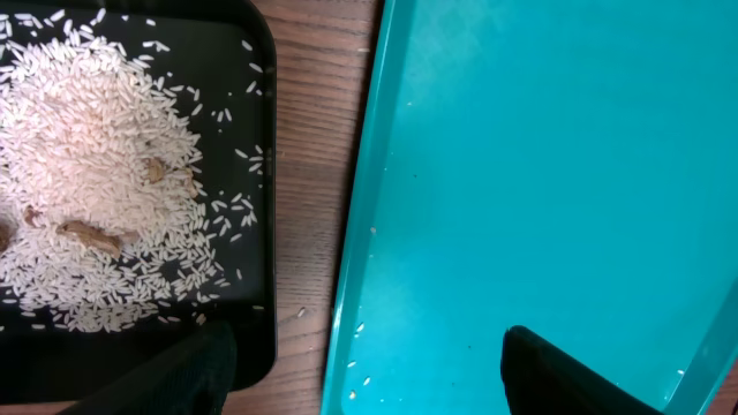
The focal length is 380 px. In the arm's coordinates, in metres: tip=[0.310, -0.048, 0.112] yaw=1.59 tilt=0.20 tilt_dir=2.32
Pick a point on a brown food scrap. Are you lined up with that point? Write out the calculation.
Brown food scrap: at (73, 228)
Going straight down, the gripper lands at: (337, 200)
Gap right in the picture: about -0.132 m
Gap up in the picture: about -0.007 m
Picture right, in the arm's axes = (cos(yaw), sin(yaw)) = (cos(1.59), sin(1.59)) = (-0.019, 1.000)
Picture up, in the arm's axes = (-sin(yaw), cos(yaw)) = (-1.000, -0.019)
Move = gap right * picture right + gap up * picture up = -0.132 * (-0.019, 1.000) + (-0.007) * (-1.000, -0.019) = (0.010, -0.132) m
New position = tip + move = (0.310, -0.048) + (0.010, -0.132) = (0.320, -0.180) m
Distance to move = sqrt(0.010^2 + (-0.132)^2) = 0.132 m
Lined up (within 0.02 m)? 0.132 >= 0.02, so no
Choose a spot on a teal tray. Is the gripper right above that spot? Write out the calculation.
Teal tray: at (544, 213)
Going straight down, the gripper lands at: (337, 200)
Gap right in the picture: about 0.125 m
Gap up in the picture: about -0.012 m
Picture right, in the arm's axes = (cos(yaw), sin(yaw)) = (cos(1.59), sin(1.59)) = (-0.019, 1.000)
Picture up, in the arm's axes = (-sin(yaw), cos(yaw)) = (-1.000, -0.019)
Move = gap right * picture right + gap up * picture up = 0.125 * (-0.019, 1.000) + (-0.012) * (-1.000, -0.019) = (0.010, 0.125) m
New position = tip + move = (0.310, -0.048) + (0.010, 0.125) = (0.320, 0.077) m
Distance to move = sqrt(0.010^2 + 0.125^2) = 0.125 m
Lined up (within 0.02 m)? 0.125 >= 0.02, so no
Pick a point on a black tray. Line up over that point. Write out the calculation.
Black tray: at (60, 363)
Going straight down, the gripper lands at: (337, 200)
Gap right in the picture: about -0.150 m
Gap up in the picture: about -0.080 m
Picture right, in the arm's axes = (cos(yaw), sin(yaw)) = (cos(1.59), sin(1.59)) = (-0.019, 1.000)
Picture up, in the arm's axes = (-sin(yaw), cos(yaw)) = (-1.000, -0.019)
Move = gap right * picture right + gap up * picture up = -0.150 * (-0.019, 1.000) + (-0.080) * (-1.000, -0.019) = (0.083, -0.148) m
New position = tip + move = (0.310, -0.048) + (0.083, -0.148) = (0.393, -0.196) m
Distance to move = sqrt(0.083^2 + (-0.148)^2) = 0.170 m
Lined up before the move (within 0.02 m)? 0.170 >= 0.02, so no
